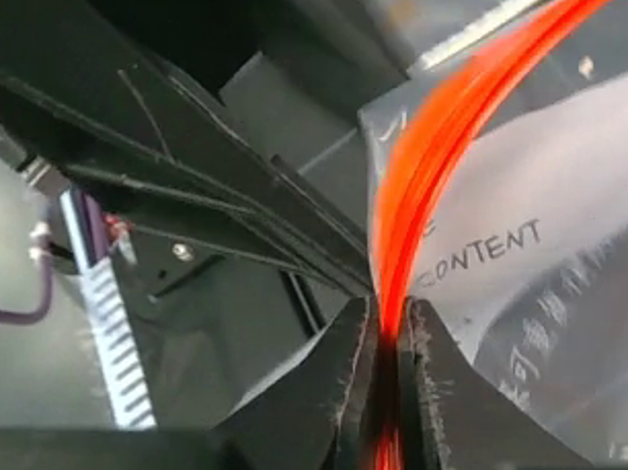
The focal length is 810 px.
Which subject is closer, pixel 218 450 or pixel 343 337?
pixel 218 450

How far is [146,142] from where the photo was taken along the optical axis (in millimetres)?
150

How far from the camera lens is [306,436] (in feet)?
0.269

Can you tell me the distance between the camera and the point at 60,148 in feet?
0.563

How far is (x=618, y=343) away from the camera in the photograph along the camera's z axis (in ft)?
1.148

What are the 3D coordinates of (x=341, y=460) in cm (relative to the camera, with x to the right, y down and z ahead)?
(0.3, 2.4, 8.5)

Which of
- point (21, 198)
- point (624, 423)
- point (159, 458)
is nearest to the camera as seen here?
point (159, 458)

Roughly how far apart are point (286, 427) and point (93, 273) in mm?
472

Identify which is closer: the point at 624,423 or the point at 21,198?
the point at 624,423

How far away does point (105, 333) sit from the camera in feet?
1.672

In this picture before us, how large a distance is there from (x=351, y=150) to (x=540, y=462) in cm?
40.2

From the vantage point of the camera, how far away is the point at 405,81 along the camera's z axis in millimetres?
152

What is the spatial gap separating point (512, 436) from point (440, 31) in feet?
1.365

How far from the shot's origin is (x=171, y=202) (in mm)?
170

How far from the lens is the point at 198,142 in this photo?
148 millimetres

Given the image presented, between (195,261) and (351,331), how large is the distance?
14.58 inches

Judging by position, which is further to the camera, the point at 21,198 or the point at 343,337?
the point at 21,198

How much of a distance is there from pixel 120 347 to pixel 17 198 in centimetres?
17.6

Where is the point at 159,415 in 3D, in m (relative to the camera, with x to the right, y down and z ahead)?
(-0.086, 0.101, 0.464)

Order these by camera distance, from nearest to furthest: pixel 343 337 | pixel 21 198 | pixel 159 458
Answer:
pixel 159 458 < pixel 343 337 < pixel 21 198

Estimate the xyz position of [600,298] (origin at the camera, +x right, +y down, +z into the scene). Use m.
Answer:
(0.133, 0.030, 0.362)

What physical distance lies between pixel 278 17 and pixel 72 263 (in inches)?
17.11

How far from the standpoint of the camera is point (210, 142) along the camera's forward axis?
0.482ft
